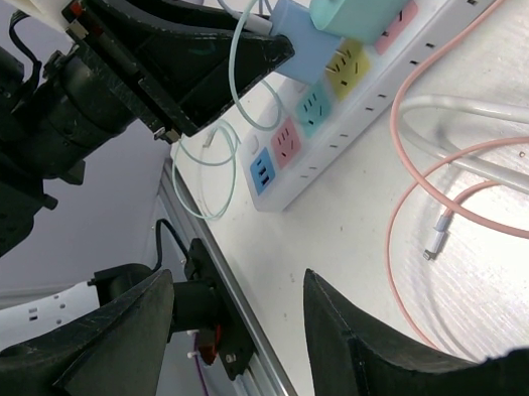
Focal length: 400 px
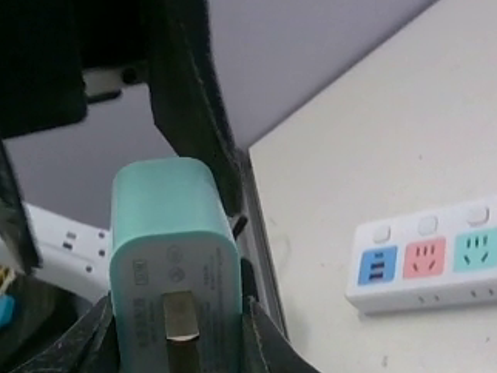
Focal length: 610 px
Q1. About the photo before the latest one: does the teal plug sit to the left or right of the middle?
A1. right

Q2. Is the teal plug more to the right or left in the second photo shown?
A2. left

